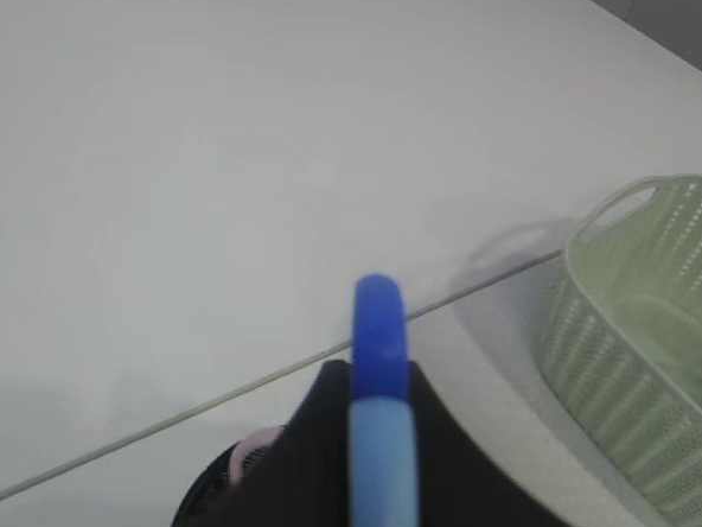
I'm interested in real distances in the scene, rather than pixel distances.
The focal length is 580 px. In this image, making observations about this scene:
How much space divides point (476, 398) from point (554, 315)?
69 millimetres

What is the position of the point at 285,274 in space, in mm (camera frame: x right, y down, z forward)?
(-43, 7, 377)

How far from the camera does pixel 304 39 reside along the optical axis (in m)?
0.561

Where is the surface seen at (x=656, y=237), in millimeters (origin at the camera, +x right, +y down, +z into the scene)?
(193, -16, 367)

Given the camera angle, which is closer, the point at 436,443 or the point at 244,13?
the point at 436,443

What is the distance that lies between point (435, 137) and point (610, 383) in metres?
0.268

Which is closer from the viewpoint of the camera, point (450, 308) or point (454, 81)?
point (450, 308)

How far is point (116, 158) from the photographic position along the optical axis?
0.430m

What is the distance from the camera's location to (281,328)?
35.1 cm

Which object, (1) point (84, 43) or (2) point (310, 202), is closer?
(2) point (310, 202)

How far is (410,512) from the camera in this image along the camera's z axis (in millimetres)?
72

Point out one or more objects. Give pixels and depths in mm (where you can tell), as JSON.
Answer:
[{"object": "pen", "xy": [382, 388], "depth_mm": 87}, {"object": "holder", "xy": [206, 510]}]

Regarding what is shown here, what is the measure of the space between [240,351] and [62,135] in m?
0.232

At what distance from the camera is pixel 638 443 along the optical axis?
0.926ft

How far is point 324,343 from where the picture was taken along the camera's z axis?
0.348m

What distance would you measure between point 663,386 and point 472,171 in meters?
0.250

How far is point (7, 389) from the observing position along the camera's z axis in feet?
1.020

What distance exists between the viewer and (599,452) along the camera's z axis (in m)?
0.321
